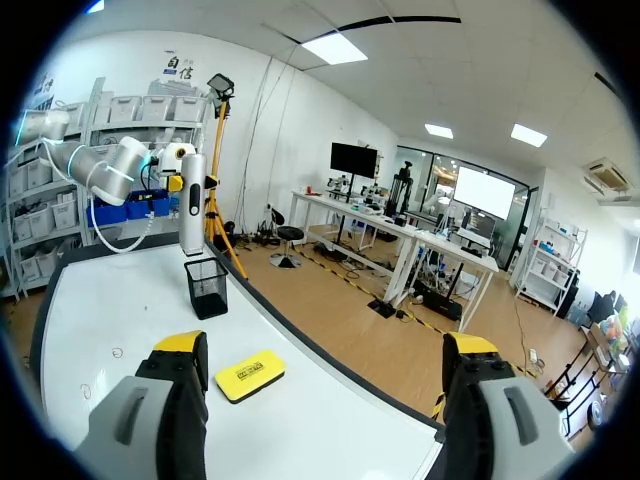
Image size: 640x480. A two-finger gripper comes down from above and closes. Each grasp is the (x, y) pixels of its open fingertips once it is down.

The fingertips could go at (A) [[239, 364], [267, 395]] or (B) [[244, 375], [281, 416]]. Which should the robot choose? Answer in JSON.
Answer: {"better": "A", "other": "finger_hits_object"}

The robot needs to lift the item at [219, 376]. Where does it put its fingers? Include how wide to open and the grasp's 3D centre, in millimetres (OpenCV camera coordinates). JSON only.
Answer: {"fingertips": [[237, 360], [270, 398]], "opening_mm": 89, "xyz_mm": [-112, 207, 264]}

